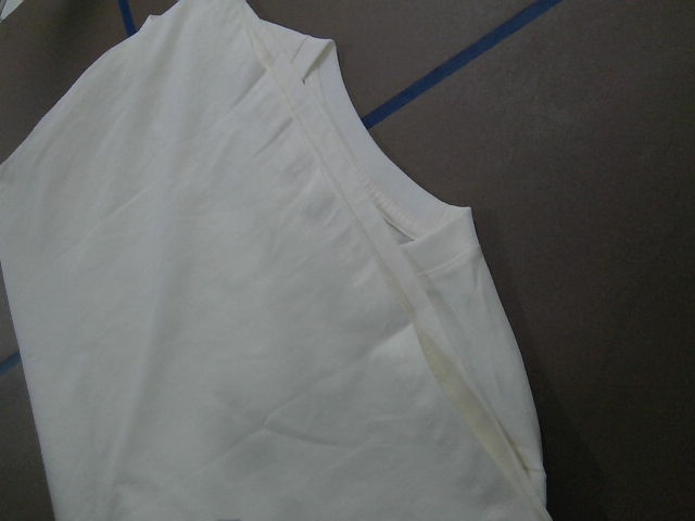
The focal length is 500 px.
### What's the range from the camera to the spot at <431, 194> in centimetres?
It's 29.9 centimetres away.

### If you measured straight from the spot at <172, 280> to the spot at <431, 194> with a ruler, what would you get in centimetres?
It's about 19.3 centimetres.

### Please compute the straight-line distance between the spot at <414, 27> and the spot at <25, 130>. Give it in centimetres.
About 40.2 centimetres apart.

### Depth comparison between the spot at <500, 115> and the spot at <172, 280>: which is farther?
That's the spot at <172, 280>.

